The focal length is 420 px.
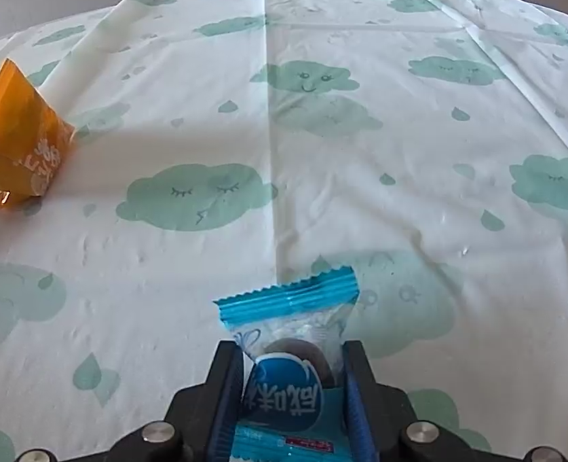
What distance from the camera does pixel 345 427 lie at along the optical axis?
9.7 centimetres

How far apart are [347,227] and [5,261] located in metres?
0.157

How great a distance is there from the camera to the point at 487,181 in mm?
182

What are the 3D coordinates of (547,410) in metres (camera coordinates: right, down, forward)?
(0.088, 0.059, 0.109)

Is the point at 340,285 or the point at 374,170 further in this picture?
the point at 374,170

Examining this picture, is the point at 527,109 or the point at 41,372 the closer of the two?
the point at 41,372

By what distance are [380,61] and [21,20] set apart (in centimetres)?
123.6

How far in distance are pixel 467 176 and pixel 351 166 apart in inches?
2.22

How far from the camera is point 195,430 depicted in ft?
0.248

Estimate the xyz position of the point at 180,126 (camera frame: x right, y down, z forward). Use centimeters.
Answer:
(-5.7, -5.8, 22.3)

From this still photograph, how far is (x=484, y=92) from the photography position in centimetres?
24.0

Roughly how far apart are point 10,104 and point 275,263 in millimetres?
151

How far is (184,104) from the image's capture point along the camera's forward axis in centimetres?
24.0

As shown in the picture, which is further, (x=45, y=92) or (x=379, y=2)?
(x=379, y=2)

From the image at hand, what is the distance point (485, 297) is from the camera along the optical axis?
0.141m

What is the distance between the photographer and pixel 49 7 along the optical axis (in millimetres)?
960

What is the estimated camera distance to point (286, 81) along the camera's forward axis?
0.250 metres

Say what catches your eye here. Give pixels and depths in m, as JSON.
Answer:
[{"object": "blue-wrapped snack", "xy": [292, 385], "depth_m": 0.096}]
